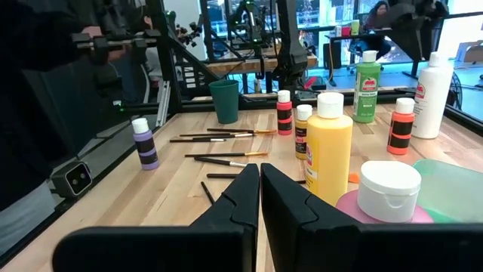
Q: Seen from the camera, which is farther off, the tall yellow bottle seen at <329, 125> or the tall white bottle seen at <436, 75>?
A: tall white bottle
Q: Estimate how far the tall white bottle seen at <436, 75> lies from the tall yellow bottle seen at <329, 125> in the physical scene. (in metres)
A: 0.333
